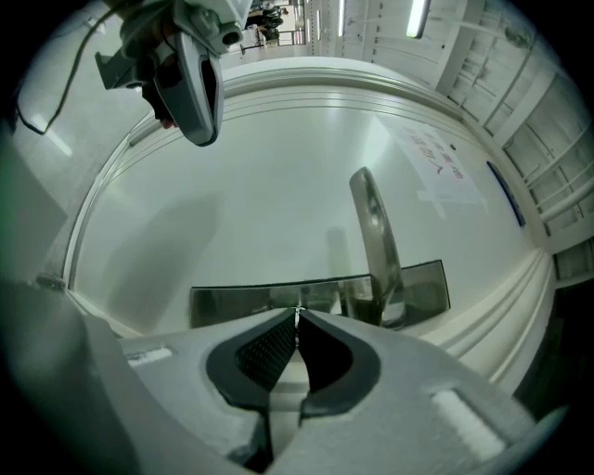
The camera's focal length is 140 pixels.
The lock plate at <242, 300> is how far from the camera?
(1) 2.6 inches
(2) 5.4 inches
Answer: (2)
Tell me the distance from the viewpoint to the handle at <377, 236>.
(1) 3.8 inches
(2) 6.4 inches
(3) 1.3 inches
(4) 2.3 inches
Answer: (1)
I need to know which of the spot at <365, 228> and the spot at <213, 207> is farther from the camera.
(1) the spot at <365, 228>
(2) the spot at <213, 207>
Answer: (2)
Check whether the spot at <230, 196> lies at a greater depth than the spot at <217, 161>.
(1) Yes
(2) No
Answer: (2)
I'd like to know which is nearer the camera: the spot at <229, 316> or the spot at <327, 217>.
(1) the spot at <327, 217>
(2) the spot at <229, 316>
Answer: (2)
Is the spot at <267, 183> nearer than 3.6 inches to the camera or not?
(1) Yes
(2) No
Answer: (2)
